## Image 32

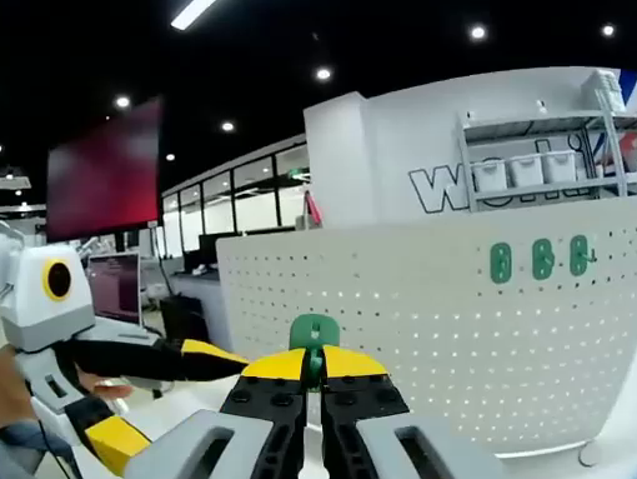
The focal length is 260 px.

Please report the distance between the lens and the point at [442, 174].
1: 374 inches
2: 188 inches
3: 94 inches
3: 94 inches
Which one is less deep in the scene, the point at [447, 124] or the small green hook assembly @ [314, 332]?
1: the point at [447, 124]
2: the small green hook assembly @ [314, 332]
2: the small green hook assembly @ [314, 332]
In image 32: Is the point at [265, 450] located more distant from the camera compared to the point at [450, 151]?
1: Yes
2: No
2: No
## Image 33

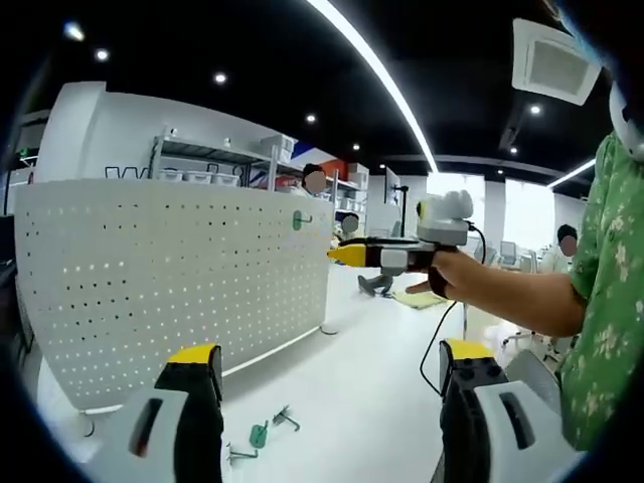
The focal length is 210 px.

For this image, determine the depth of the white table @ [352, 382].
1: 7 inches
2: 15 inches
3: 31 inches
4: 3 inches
2: 15 inches
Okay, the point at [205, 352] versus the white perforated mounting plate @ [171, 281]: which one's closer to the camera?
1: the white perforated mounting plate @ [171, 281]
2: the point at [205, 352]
2: the point at [205, 352]
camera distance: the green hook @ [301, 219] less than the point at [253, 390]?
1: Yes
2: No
2: No
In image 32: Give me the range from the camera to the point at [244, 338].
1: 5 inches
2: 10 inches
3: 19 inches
3: 19 inches
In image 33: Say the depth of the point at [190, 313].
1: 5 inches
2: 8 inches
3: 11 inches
3: 11 inches
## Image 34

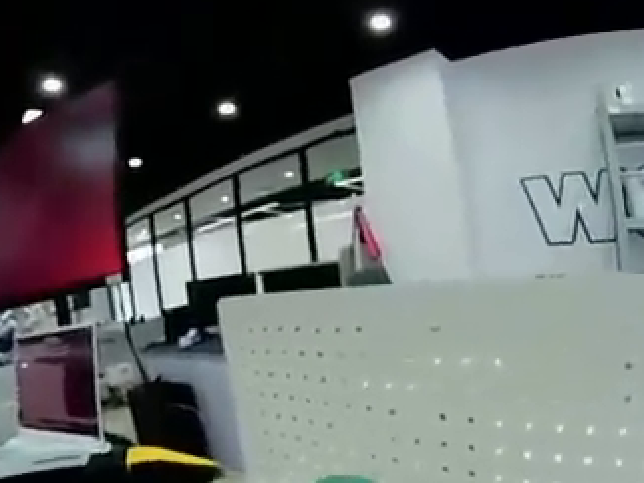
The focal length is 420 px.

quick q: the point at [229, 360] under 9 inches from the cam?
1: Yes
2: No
2: No
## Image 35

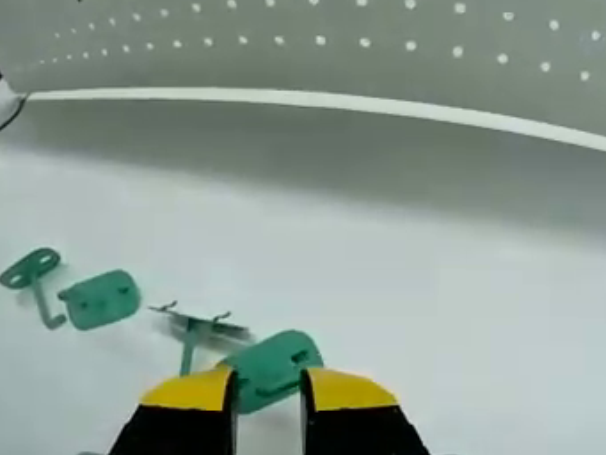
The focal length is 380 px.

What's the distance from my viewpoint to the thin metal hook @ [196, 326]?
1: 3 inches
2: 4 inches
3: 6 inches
3: 6 inches
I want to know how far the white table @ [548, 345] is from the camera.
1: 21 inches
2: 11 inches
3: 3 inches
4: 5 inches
4: 5 inches
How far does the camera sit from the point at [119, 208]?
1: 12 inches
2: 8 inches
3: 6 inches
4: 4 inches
2: 8 inches
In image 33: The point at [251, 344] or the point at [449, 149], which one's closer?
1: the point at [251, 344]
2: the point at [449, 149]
1: the point at [251, 344]
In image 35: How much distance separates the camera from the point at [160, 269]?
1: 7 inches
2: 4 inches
1: 7 inches
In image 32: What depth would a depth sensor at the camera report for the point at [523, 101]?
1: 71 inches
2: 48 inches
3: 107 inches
1: 71 inches
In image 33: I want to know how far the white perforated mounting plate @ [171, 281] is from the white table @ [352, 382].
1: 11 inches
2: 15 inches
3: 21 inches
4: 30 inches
2: 15 inches
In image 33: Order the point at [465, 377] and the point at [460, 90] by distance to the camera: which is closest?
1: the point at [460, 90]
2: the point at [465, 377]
2: the point at [465, 377]
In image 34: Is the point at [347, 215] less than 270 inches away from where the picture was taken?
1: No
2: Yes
2: Yes
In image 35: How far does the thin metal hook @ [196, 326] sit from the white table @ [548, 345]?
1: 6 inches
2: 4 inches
1: 6 inches
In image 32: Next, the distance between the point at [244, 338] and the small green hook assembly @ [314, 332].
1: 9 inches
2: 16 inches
2: 16 inches
